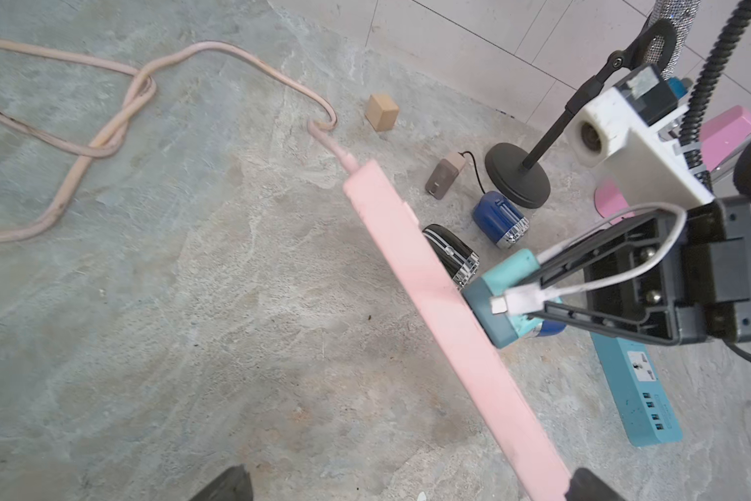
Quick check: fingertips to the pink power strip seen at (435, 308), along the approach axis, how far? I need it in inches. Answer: Roughly 4.3 inches ahead of the tips.
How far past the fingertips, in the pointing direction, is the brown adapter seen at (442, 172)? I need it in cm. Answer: Around 34.7 centimeters forward.
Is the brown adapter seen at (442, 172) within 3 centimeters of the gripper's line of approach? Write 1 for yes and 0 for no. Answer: 0
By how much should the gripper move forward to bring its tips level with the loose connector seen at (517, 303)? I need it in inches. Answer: 3.9 inches from the fingertips.
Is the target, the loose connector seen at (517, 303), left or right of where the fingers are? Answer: Right for the loose connector seen at (517, 303).
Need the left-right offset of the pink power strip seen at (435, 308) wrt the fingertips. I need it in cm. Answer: 1.6 centimeters to the right, more or less.
